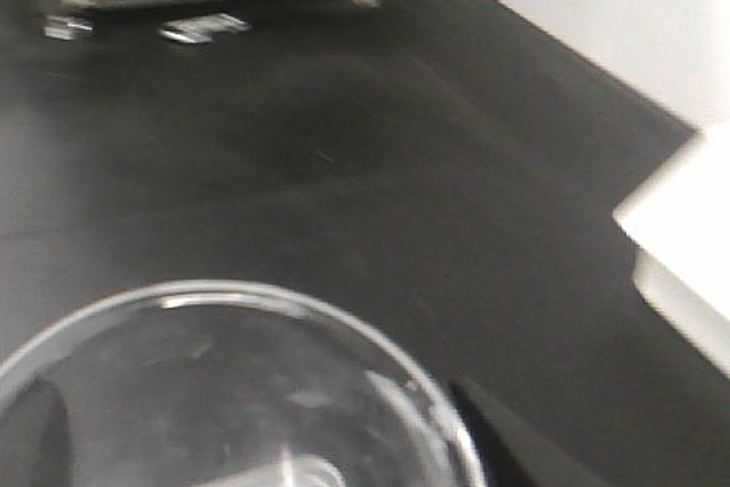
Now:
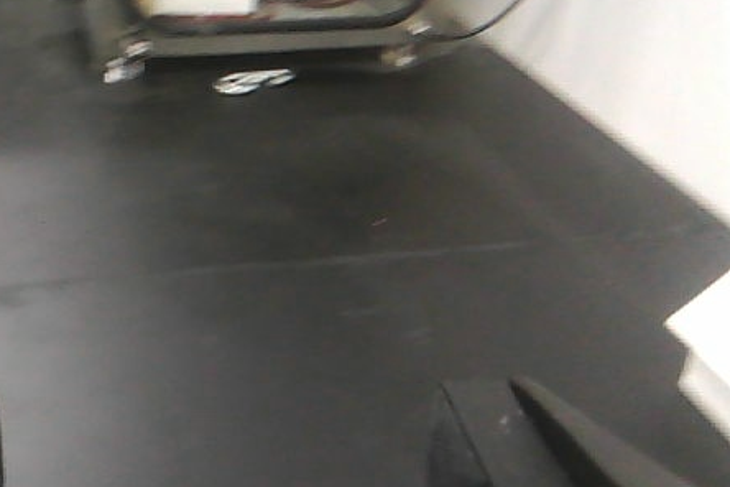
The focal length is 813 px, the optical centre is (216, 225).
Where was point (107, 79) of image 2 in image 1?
[48, 36]
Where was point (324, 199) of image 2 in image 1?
[269, 140]
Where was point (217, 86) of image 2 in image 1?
[166, 36]
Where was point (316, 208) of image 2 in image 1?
[260, 149]
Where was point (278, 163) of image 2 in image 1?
[224, 108]
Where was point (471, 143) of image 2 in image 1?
[430, 75]
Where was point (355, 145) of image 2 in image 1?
[308, 85]
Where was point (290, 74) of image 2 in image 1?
[244, 22]
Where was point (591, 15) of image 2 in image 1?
out of view
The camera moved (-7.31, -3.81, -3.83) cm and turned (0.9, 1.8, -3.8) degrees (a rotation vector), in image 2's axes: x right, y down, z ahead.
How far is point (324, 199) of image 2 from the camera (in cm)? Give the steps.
In image 1: (269, 140)
Lens distortion: small
With the camera's turn undone = (269, 140) rotated by (-0.9, -1.8, 3.8) degrees = (248, 156)
Disparity in x = 248 − 324 = -76 px
Pixels from centre = 248 − 216 = 32 px
Depth = (focal length × move right − pixels from centre × move ahead) ÷ disparity = (813 × (-7.31) − 32 × (-3.83)) ÷ (-76) = (-5943.03 − (-122.56)) ÷ (-76) = -5820.47 ÷ (-76) = 76.6 cm
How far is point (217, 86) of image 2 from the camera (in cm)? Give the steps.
In image 1: (166, 36)
Lens distortion: small
With the camera's turn undone = (166, 36) rotated by (-0.9, -1.8, 3.8) degrees = (153, 45)
Disparity in x = 153 − 217 = -64 px
Pixels from centre = 153 − 216 = -63 px
Depth = (focal length × move right − pixels from centre × move ahead) ÷ disparity = (813 × (-7.31) − (-63) × (-3.83)) ÷ (-64) = (-5943.03 − 241.29) ÷ (-64) = -6184.32 ÷ (-64) = 96.6 cm
